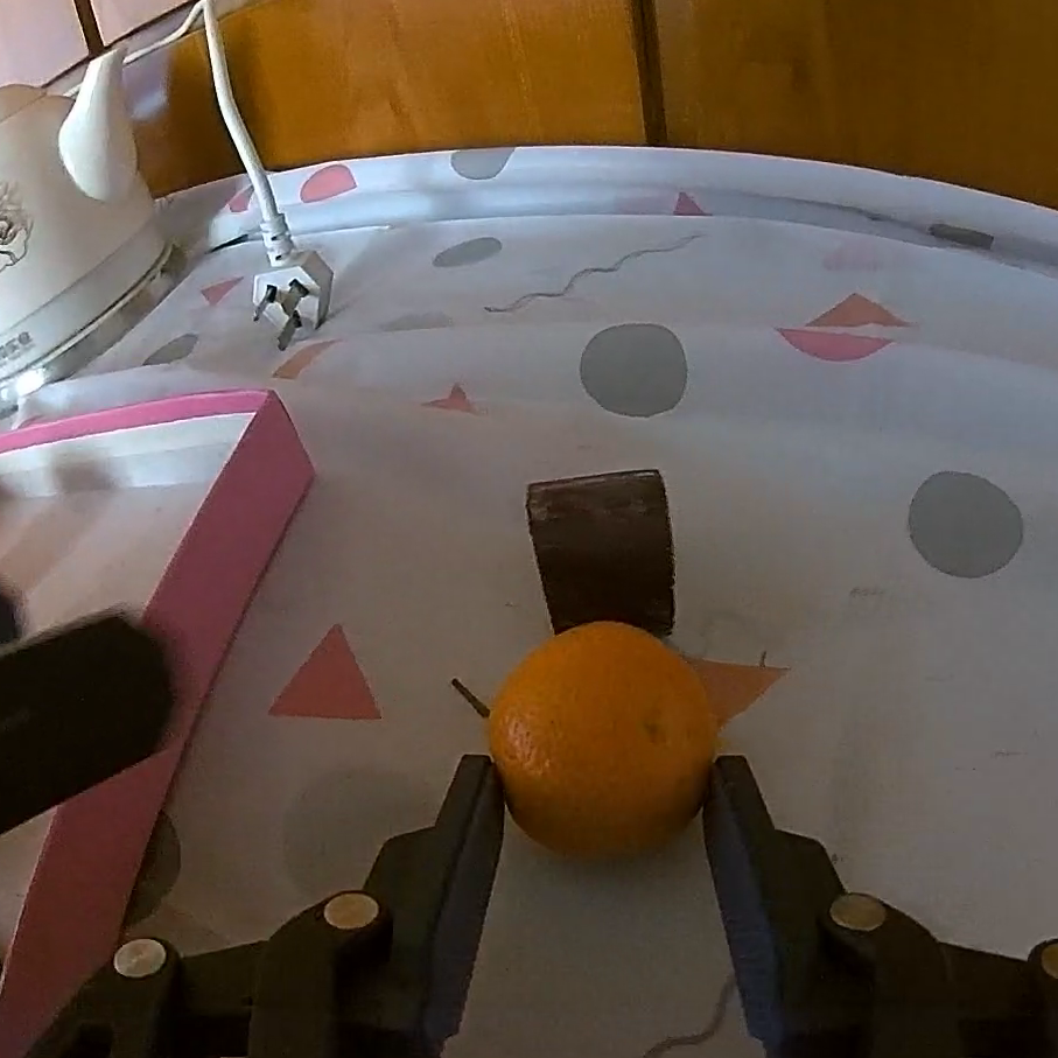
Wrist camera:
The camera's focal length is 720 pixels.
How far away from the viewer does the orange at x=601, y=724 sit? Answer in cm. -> Around 11 cm.
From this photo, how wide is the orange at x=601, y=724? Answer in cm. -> Around 4 cm across.
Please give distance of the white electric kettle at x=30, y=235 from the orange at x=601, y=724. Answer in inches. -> Around 14 in, point to point.
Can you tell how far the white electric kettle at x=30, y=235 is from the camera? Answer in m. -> 0.24 m from the camera.
